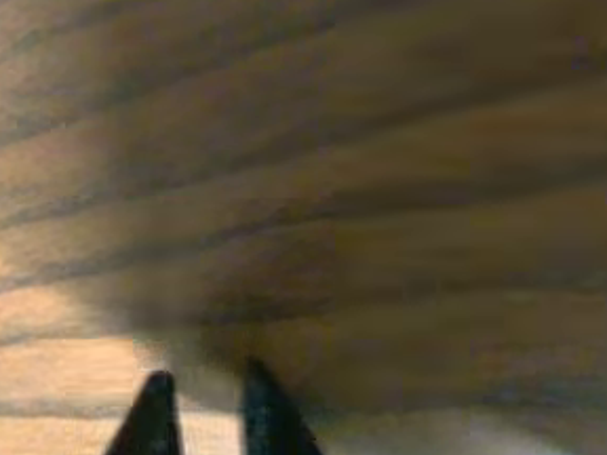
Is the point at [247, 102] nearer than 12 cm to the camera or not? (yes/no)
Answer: Yes.
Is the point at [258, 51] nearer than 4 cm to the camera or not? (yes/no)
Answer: No.
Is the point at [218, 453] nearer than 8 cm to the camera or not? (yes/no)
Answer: No.
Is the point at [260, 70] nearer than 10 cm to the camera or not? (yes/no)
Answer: Yes.
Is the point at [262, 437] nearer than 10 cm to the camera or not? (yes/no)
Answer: Yes.
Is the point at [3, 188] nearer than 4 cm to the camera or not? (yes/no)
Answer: No.
